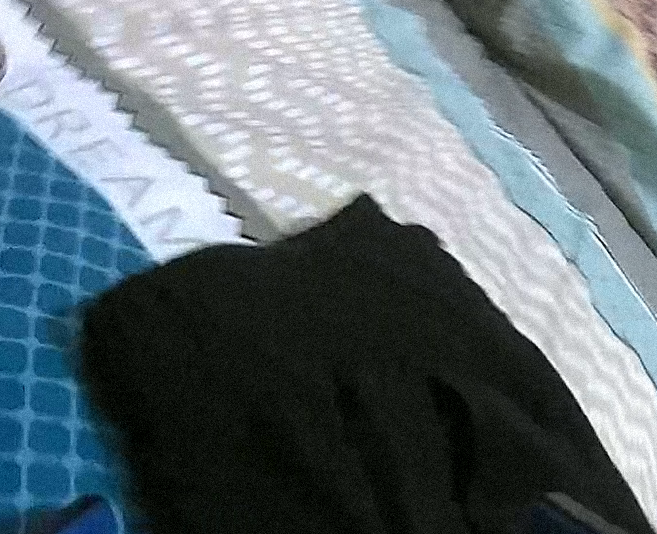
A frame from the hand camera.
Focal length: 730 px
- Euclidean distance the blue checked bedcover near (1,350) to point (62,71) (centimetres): 12.5
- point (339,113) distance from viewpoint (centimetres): 37.4
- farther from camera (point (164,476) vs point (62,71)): point (62,71)
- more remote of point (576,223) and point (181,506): point (576,223)
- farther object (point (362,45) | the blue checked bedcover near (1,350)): point (362,45)
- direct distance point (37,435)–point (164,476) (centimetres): 3.3
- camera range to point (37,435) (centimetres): 16.3
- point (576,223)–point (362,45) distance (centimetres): 22.6
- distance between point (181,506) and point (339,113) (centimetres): 25.5
